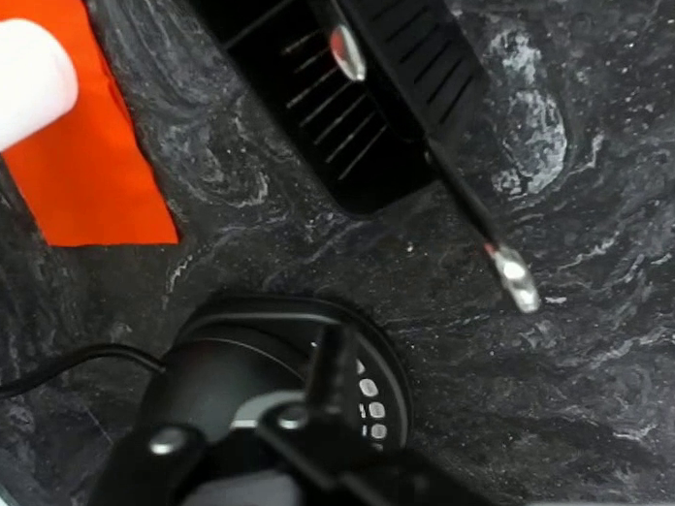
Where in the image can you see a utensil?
[513,275]

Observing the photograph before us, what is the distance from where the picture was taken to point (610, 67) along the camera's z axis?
35.2 centimetres

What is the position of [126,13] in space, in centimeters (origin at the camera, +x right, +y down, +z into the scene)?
(-12.5, -14.4, 45.1)

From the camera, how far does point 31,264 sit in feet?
2.01

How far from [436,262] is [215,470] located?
35.5cm

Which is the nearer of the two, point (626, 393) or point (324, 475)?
point (324, 475)

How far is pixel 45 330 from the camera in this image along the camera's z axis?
25.65 inches

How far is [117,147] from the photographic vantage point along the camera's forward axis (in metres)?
0.50

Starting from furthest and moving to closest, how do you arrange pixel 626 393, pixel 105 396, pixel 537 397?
pixel 105 396 → pixel 537 397 → pixel 626 393

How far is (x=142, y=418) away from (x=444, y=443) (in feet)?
0.72

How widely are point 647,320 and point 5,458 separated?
52.6 centimetres

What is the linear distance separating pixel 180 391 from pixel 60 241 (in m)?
0.18

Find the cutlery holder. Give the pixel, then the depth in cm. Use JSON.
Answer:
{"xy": [414, 31], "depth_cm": 32.1}

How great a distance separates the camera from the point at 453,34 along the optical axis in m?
0.36

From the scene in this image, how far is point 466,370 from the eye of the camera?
19.41 inches

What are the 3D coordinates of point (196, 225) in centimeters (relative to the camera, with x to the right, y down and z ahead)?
(-9.8, -1.9, 51.8)

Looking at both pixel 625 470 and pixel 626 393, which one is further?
pixel 625 470

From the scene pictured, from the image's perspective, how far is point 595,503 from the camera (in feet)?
1.67

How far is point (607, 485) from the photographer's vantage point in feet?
1.63
